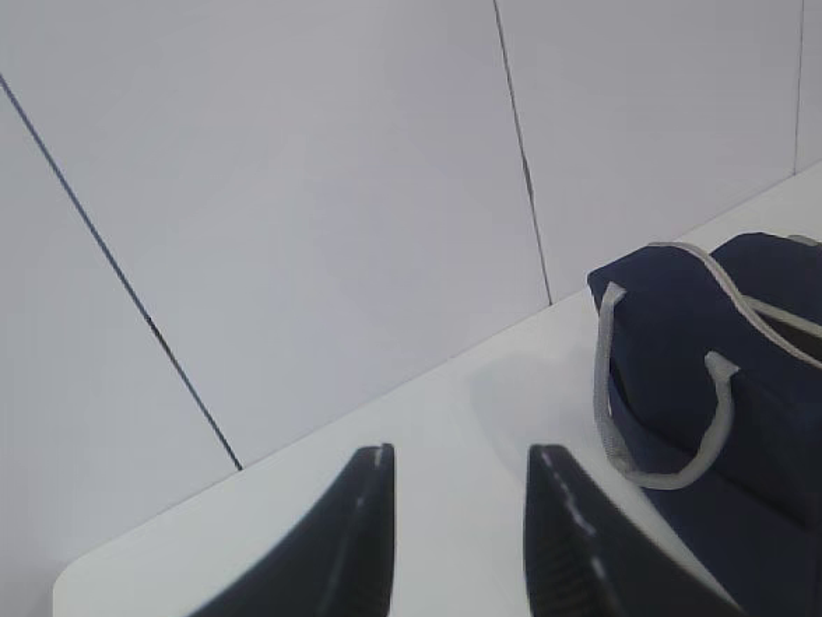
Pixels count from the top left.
Input: Give the along-axis distance from the fingertip plane to the lunch bag near (783, 406). I need it in cm.
Output: Something like 21.6 centimetres.
Input: Test item: indicate whether the lunch bag near (783, 406) is located left or right of the gripper.
Output: For the lunch bag near (783, 406), it's right.
